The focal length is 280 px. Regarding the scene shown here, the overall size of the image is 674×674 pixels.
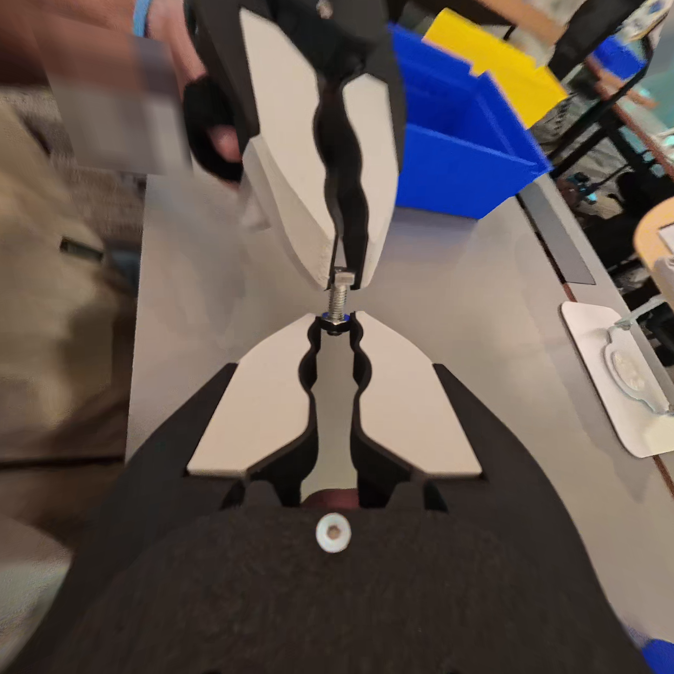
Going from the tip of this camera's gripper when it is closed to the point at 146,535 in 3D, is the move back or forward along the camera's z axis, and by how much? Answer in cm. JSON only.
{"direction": "back", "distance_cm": 9.1}

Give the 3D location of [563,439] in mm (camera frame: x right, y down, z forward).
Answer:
(260, 118, 325)

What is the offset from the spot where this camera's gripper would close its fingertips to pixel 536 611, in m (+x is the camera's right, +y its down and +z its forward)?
(0.029, 0.049, -0.103)

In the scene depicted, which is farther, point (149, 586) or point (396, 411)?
point (396, 411)

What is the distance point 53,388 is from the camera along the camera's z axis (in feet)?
0.635

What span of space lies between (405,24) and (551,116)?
3.876 meters

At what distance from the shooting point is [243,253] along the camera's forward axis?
0.265m

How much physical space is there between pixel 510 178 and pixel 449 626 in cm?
45.9

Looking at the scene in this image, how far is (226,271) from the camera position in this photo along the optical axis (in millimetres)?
251

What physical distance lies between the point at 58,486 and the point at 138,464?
20.5cm

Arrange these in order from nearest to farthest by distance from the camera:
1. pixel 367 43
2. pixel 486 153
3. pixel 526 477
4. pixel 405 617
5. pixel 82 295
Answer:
pixel 405 617, pixel 526 477, pixel 367 43, pixel 82 295, pixel 486 153

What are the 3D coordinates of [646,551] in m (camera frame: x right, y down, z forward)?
(0.333, 0.231, 0.304)

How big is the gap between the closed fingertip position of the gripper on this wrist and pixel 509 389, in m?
0.278

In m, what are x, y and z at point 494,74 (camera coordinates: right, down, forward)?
(0.275, -0.457, 0.492)

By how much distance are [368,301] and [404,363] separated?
0.688 feet

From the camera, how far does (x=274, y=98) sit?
0.317 feet

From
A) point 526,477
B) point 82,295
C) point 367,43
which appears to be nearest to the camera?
point 526,477

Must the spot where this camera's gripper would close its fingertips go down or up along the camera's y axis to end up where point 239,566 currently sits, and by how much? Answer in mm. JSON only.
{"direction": "down", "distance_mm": 46}

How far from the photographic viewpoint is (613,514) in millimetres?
307

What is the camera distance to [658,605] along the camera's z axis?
282 mm

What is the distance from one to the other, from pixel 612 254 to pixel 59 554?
2714 millimetres

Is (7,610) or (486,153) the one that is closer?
(7,610)

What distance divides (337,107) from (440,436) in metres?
0.129

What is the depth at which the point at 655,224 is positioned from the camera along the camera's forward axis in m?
0.327

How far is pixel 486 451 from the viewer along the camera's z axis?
0.067 m

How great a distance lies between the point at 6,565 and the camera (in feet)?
0.475

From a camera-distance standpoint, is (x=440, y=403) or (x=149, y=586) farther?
(x=440, y=403)
